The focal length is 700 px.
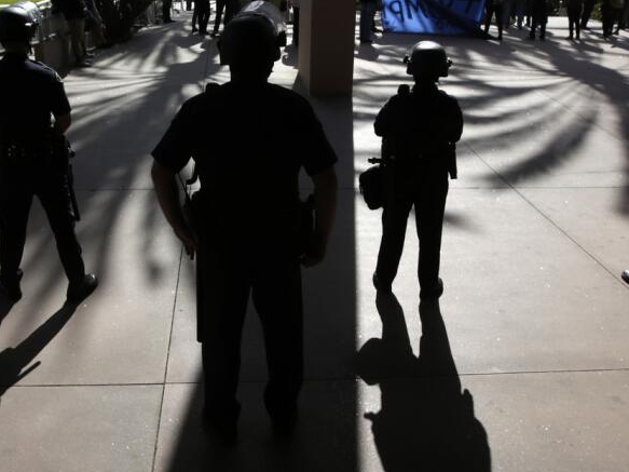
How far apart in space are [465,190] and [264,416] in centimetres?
368

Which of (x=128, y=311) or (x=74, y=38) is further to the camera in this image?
(x=74, y=38)

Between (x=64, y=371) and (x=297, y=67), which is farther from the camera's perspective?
(x=297, y=67)

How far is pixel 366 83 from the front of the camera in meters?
10.8

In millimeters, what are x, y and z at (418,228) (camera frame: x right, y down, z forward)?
(628, -54, 4392)

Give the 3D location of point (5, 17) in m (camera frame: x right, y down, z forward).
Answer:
(-1.78, -1.25, 3.82)

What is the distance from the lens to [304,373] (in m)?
3.63

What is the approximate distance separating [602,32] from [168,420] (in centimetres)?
1655

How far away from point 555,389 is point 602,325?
2.68ft

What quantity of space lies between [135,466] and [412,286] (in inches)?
89.4

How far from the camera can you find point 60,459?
3.04m

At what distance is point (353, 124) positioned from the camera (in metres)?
8.50

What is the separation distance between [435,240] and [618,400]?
52.0 inches

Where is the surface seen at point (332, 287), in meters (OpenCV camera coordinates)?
(0.10, 0.33, 4.60)

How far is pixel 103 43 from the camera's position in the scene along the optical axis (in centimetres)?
1414

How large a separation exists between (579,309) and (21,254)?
3507 millimetres

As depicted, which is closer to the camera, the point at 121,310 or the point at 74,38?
the point at 121,310

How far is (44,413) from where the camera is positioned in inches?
131

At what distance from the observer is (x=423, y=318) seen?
4.30 m

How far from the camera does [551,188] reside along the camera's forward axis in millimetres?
6544

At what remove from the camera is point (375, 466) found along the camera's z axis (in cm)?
308

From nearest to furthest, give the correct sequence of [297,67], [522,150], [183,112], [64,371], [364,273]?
[183,112] → [64,371] → [364,273] → [522,150] → [297,67]

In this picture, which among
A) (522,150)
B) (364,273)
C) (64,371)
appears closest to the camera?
(64,371)
